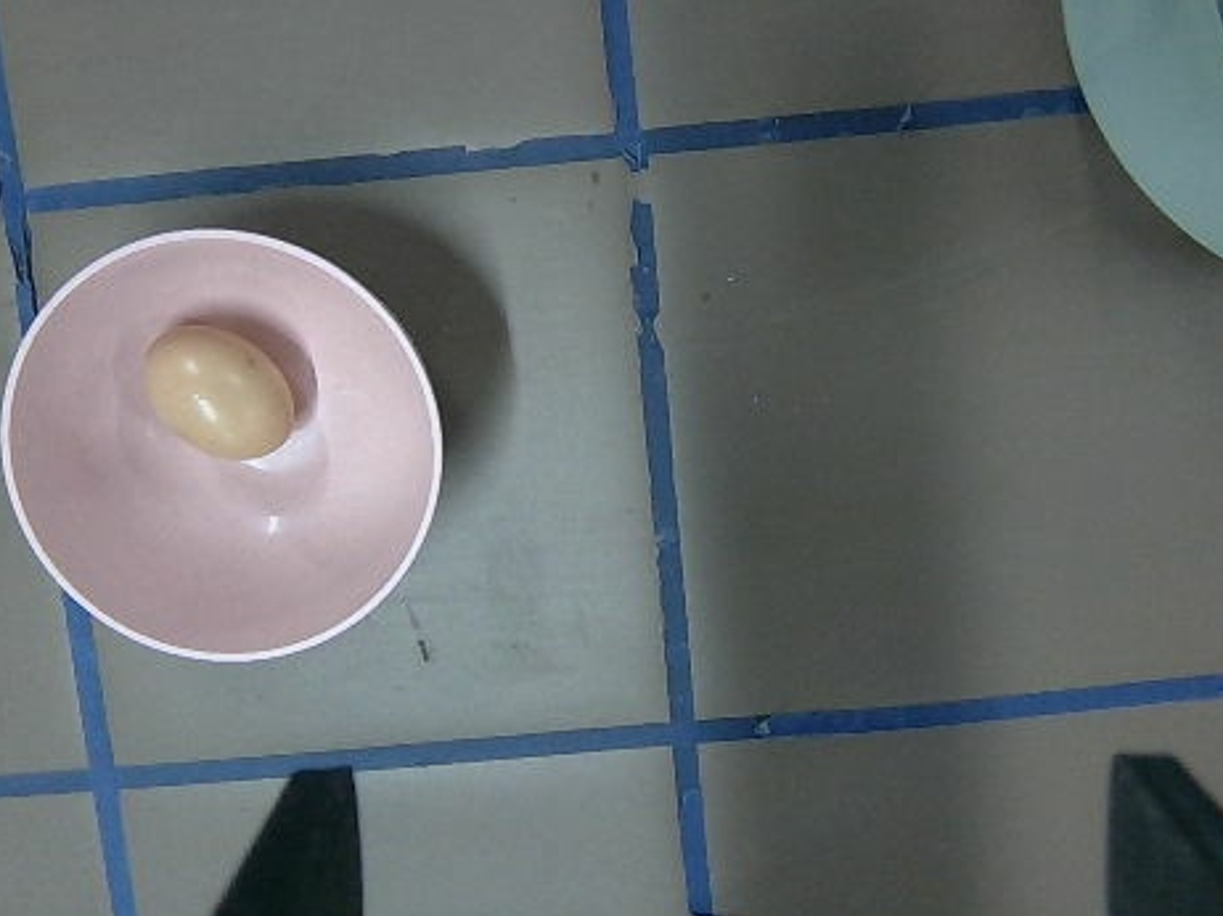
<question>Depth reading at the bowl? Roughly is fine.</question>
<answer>467 millimetres</answer>
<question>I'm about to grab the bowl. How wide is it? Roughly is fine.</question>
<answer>148 millimetres</answer>
